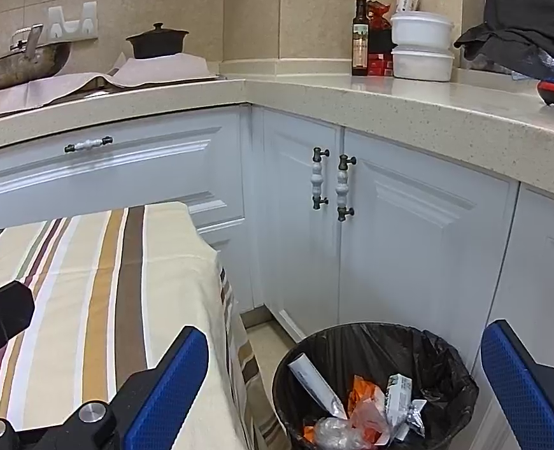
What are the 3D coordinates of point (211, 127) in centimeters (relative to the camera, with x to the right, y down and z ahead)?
(-16.8, -23.9, 94.4)

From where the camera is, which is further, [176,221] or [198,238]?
[176,221]

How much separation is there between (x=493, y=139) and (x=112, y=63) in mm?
1309

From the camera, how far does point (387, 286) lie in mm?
629

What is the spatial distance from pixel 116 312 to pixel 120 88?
2.180 feet

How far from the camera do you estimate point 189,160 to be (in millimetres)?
950

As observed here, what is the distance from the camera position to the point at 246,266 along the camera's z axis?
1.149 m

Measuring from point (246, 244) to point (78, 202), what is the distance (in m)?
0.488

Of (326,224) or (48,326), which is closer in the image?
(48,326)

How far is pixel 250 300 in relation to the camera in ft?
3.956

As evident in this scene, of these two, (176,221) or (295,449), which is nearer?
(295,449)

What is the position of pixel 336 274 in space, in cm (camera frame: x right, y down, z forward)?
(11.8, 10.0, 77.3)

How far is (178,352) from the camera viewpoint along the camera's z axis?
10.4 cm

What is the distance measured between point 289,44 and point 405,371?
886 millimetres

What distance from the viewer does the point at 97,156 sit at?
84.1 cm

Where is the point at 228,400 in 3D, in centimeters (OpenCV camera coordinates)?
(-4.1, 13.4, 28.1)

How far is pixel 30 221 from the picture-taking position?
0.804 m

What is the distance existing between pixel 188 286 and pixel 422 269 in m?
0.336

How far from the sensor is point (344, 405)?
572 millimetres

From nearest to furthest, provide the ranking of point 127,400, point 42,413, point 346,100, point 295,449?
point 127,400 → point 42,413 → point 295,449 → point 346,100

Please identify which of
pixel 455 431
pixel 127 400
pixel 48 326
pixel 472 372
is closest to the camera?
pixel 127 400

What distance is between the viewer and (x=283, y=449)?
0.613 meters

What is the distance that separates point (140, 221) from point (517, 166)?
522 mm
